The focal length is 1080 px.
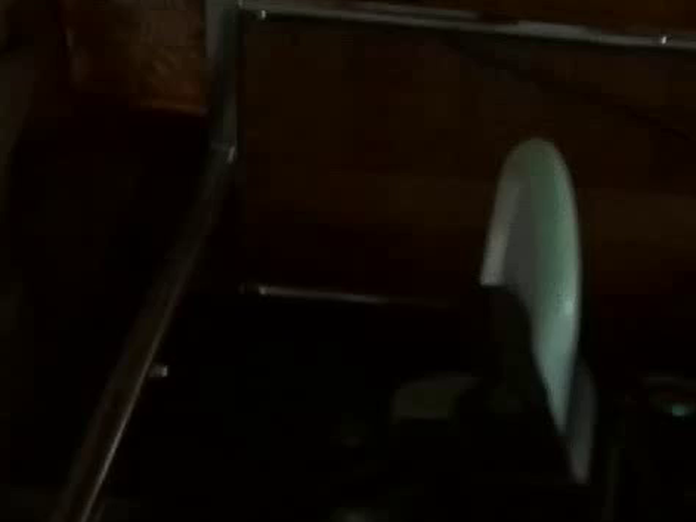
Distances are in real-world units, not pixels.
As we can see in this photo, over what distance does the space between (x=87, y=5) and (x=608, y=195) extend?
17.72 inches

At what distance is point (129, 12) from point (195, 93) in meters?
0.084

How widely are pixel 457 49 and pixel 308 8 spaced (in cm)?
12.7

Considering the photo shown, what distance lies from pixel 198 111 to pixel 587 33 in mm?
316

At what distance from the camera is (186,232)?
0.698 m

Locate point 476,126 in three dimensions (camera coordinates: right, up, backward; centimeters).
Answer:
(10.4, 10.9, -87.9)

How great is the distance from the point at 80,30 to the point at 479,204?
35.8 cm

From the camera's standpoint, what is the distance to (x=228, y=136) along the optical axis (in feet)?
2.645

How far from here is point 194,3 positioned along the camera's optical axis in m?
0.838

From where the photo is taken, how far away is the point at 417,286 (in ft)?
3.202

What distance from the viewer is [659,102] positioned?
0.853 meters

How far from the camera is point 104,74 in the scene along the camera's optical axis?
2.888 feet

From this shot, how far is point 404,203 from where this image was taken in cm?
92.7

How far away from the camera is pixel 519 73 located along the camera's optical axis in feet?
2.787

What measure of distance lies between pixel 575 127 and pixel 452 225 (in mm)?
136

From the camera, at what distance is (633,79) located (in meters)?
0.843

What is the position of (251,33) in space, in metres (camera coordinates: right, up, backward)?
(-0.075, 0.179, -0.845)

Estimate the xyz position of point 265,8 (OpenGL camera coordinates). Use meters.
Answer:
(-0.061, 0.185, -0.788)
